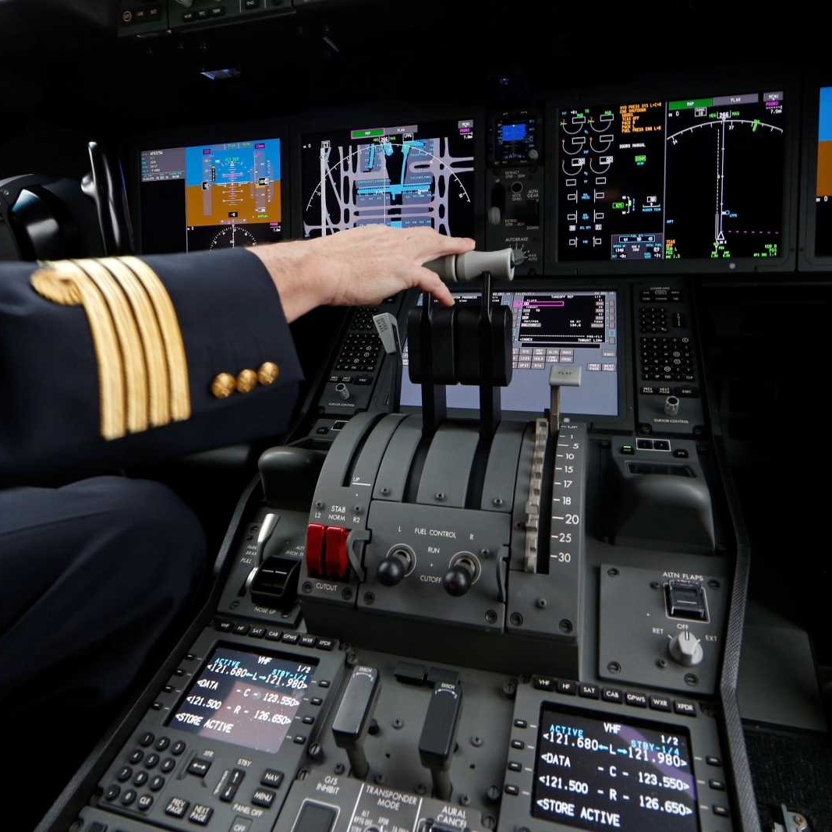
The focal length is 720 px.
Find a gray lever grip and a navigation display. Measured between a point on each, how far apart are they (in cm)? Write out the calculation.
Gray lever grip: pixel (474, 266), depth ≈ 67.5 cm
Navigation display: pixel (672, 177), depth ≈ 99.5 cm
Gap in the image plane ≈ 33.8 cm
Depth gap = 99.5 − 67.5 = 32.0 cm
Total distance = √(gap in the image plane² + depth gap²) = √(33.8² + 32.0²) = 46.5 cm
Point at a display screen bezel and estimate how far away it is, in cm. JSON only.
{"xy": [680, 93], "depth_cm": 98.7}
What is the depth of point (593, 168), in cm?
102.5
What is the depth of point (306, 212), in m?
1.148
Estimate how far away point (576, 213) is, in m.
1.036
